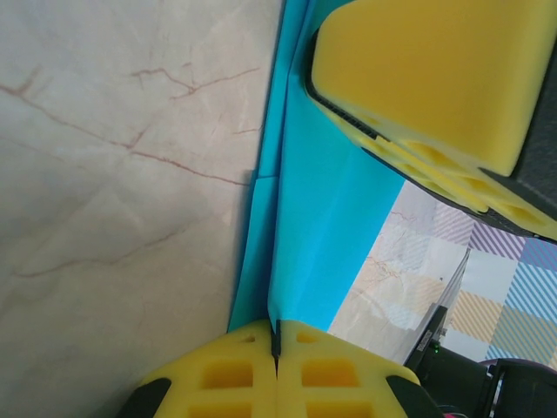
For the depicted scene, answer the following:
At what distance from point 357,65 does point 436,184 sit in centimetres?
5.3

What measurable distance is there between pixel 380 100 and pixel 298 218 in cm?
3.9

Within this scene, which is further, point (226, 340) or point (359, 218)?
point (359, 218)

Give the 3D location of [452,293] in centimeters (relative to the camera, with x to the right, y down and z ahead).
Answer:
(28.0, 13.2, 53.3)

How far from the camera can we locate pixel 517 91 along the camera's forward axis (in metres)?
0.048

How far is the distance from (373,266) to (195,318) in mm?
113

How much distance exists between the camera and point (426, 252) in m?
0.268

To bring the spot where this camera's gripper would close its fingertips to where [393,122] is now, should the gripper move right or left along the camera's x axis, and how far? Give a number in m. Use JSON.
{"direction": "right", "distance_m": 0.020}

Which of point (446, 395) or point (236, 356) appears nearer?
point (236, 356)

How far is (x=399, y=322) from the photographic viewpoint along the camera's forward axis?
0.256 metres

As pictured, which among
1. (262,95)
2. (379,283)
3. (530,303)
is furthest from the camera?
(530,303)

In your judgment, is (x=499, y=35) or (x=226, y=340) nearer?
(x=499, y=35)

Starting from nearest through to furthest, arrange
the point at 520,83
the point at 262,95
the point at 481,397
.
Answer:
the point at 520,83 → the point at 262,95 → the point at 481,397

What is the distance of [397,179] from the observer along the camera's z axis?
0.134 m

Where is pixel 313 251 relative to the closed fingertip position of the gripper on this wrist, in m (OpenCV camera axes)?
(0.011, -0.023, 0.012)

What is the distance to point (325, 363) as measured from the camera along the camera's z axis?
70 mm

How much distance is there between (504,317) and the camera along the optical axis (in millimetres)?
611

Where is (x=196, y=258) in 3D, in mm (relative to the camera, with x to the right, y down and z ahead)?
(-15, 9, 67)

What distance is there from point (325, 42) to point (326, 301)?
8.7cm

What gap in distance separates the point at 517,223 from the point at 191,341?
0.078 meters

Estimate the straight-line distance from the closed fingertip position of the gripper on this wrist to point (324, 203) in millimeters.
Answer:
40

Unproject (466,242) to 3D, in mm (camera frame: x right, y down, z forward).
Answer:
(298, 50, 522)

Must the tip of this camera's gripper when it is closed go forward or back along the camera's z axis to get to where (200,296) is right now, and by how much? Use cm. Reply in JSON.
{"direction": "back", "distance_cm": 2.2}

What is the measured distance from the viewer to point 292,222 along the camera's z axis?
0.089 meters

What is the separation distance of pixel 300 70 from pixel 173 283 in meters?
0.051

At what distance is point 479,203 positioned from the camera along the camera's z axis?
0.089 metres

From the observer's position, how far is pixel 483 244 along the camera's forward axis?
0.606m
